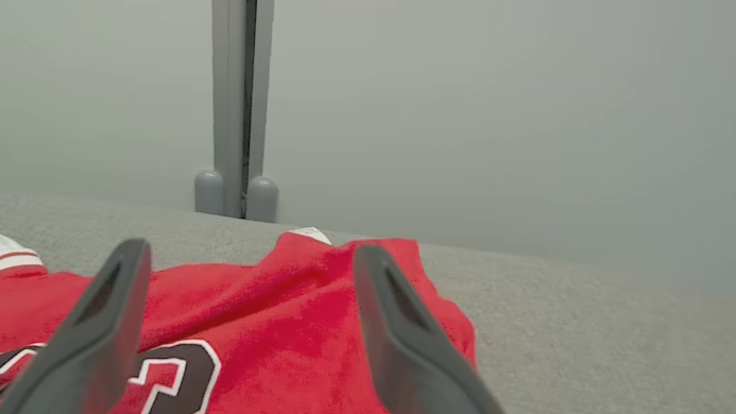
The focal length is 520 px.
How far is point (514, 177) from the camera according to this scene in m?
0.633

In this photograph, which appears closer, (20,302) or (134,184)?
(20,302)

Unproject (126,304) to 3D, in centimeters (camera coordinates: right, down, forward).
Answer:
(-4.0, 1.6, 8.1)

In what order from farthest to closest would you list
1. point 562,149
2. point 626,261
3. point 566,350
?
point 626,261 → point 562,149 → point 566,350

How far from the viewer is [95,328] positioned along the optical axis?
74 millimetres

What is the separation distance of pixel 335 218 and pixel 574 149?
0.904ft

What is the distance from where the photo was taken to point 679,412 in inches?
11.30

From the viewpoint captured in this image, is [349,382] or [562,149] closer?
[349,382]

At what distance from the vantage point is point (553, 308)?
0.343 meters

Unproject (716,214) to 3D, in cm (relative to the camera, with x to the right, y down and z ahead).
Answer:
(38.0, 1.0, 65.1)

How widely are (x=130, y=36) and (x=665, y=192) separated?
0.618m

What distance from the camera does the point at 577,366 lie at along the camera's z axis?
29.9cm

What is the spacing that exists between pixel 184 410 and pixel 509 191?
50.4cm

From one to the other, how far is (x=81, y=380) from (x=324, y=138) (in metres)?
0.555

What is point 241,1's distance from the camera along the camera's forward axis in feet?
1.777

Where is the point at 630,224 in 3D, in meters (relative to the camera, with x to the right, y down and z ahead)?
(0.295, 0.021, 0.660)

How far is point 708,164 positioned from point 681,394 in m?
0.400

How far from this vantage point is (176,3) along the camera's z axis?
533mm

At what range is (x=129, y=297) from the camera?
0.272ft

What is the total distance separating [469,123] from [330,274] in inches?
13.49

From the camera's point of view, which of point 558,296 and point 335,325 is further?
point 558,296

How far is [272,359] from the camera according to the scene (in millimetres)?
247

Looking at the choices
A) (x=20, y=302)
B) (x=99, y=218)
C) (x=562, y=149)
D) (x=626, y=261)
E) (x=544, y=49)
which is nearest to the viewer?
(x=20, y=302)
